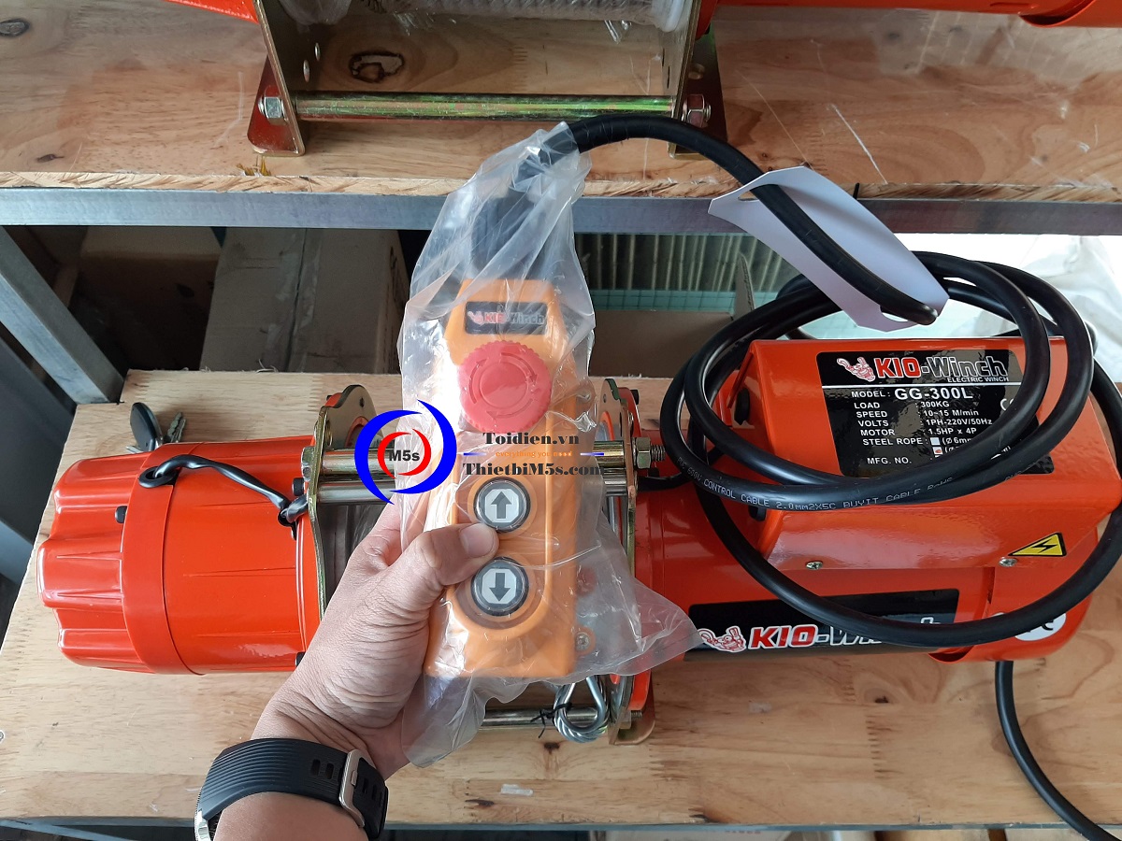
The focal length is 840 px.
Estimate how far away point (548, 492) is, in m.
0.35
